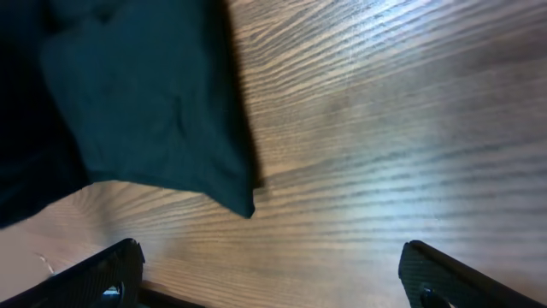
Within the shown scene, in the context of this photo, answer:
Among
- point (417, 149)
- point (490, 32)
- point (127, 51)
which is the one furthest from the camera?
point (127, 51)

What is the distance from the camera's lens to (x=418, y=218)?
171 mm

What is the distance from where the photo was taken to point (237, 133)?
21.0 cm

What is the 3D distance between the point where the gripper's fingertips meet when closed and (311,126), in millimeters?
104

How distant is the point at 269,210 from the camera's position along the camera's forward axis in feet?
0.772

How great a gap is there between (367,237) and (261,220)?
0.298 feet

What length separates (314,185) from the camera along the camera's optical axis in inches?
7.87

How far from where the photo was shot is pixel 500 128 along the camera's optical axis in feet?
0.428

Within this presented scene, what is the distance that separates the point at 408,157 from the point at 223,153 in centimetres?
13.2

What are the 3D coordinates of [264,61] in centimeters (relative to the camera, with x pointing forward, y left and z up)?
(17.8, 0.4, 5.9)

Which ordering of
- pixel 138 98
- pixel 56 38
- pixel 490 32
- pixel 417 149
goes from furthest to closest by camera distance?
pixel 56 38 > pixel 138 98 > pixel 417 149 > pixel 490 32

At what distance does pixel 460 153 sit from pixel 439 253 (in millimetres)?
87

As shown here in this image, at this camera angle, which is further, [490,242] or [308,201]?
[308,201]

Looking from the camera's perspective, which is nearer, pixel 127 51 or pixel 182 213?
pixel 127 51

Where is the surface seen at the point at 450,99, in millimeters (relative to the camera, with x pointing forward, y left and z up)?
(136, -89, 26)

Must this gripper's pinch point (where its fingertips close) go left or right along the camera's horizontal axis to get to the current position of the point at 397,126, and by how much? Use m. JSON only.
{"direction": "right", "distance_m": 0.070}

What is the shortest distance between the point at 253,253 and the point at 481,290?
23.3 centimetres

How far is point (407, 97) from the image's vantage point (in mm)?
145

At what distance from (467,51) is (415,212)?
0.094 metres

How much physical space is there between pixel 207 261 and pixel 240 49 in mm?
250

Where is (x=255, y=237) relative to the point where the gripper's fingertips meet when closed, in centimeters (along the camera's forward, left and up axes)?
(16.7, 1.5, -4.5)

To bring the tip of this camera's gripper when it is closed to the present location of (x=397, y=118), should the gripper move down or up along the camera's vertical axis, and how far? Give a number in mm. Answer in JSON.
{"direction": "up", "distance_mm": 54}

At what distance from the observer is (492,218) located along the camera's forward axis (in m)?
0.149

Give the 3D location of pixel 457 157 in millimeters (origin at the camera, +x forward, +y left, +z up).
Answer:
(145, -99, -3)

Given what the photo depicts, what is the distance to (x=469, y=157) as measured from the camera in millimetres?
142

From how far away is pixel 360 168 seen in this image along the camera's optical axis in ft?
0.579

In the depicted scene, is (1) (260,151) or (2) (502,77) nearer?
(2) (502,77)
